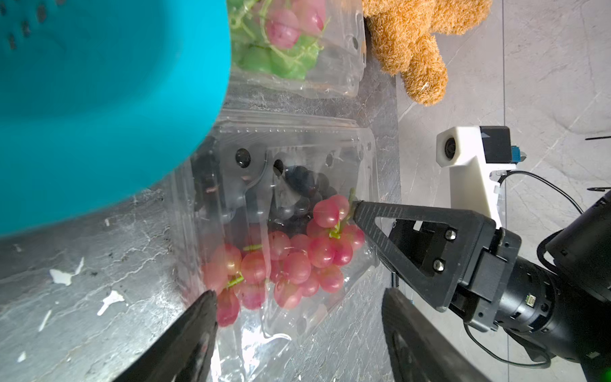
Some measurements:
What depth does the camera see point 542,244 at (cm)? Format: JSON -> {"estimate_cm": 18.6}
Which object has the greater depth, point 421,355 or point 442,21? Format: JSON -> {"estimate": "point 442,21"}
If I'm looking through this camera, how far away is point 336,368 (cm)? Format: JSON -> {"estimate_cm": 29.4}
Of the two, point 222,364 and point 152,277, which one is farther back? Format: JSON -> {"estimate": "point 222,364"}
